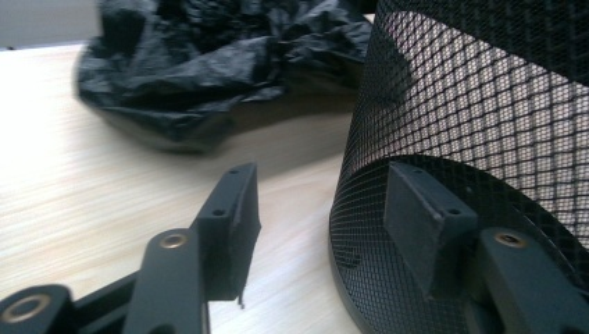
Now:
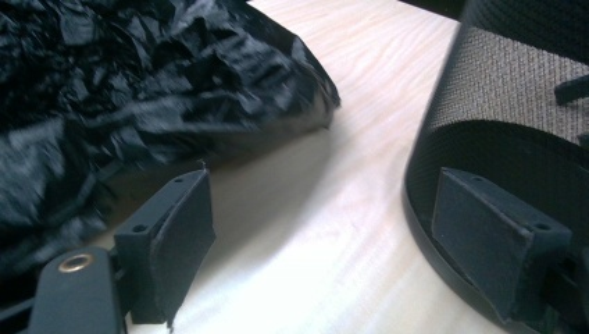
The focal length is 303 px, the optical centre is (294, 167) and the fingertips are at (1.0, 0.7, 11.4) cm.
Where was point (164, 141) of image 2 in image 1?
[323, 59]
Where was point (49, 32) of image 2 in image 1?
[233, 4]
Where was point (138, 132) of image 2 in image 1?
[309, 50]
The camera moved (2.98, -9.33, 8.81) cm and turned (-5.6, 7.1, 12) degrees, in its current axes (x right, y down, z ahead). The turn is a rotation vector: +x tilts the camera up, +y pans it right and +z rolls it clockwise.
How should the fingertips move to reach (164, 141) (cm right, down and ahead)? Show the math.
Match in image 1: (323, 59)
Lens distortion: small
Without the rotation = (323, 59) rotated by (5.6, -7.1, -12) degrees = (259, 25)
Shift in y = 25 - 141 = -116 px
Pixels from centre = 25 - 167 = -142 px
Depth = (focal length * move down - pixels from centre * move ahead) / shift = (303 * (-9.33) - (-142) * 8.81) / (-116) = (-2826.99 - (-1251.02)) / (-116) = -1575.97 / (-116) = 13.6 cm
Right of the camera = (x - centre x) * depth / focal length = (164 - 294) * 13.6 / 303 = -5.8 cm
Down from the camera = (y - centre y) * depth / focal length = (141 - 167) * 13.6 / 303 = -1.2 cm
From the fingertips = (right, down, depth) - fingertips = (-5.8, -1.2, 13.6) - (1.0, 0.7, 11.4) = (-6.8, -1.9, 2.2) cm
Between the fingers? no
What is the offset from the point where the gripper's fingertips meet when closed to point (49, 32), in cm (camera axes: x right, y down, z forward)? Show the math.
Match in image 1: (233, 4)
Lens distortion: small
Without the rotation = (233, 4) rotated by (5.6, -7.1, -12) degrees = (148, -22)
Shift in x = 148 - 49 = 99 px
Pixels from centre = 148 - 294 = -146 px
Depth = (focal length * move right - pixels from centre * move ahead) / shift = (303 * 2.98 - (-146) * 8.81) / 99 = (902.94 - (-1286.26)) / 99 = 2189.2 / 99 = 22.1 cm
Right of the camera ~ -18.1 cm
Down from the camera ~ -9.9 cm
From the fingertips = (right, down, depth) - fingertips = (-18.1, -9.9, 22.1) - (1.0, 0.7, 11.4) = (-19.1, -10.6, 10.7) cm
Between the fingers? no
